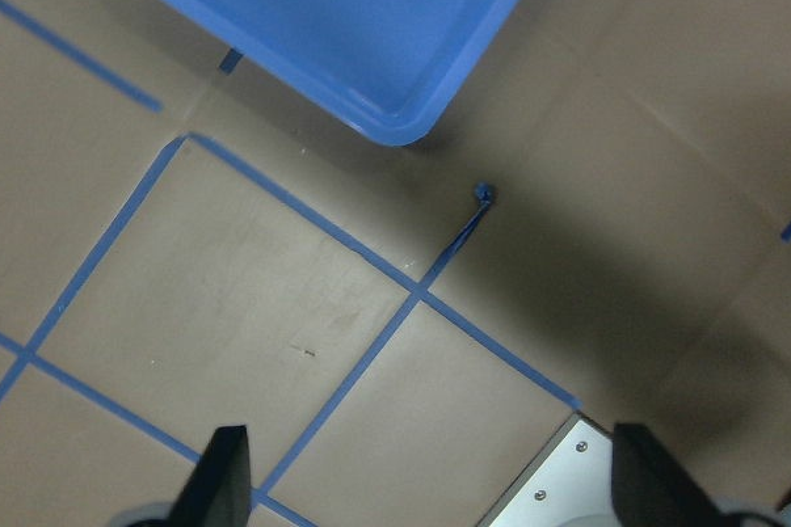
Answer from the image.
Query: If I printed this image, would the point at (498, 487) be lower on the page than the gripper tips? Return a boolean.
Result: True
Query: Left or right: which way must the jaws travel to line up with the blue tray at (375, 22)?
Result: left
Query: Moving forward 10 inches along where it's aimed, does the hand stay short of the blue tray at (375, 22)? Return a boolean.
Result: True
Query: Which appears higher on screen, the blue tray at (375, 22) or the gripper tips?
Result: The blue tray at (375, 22)
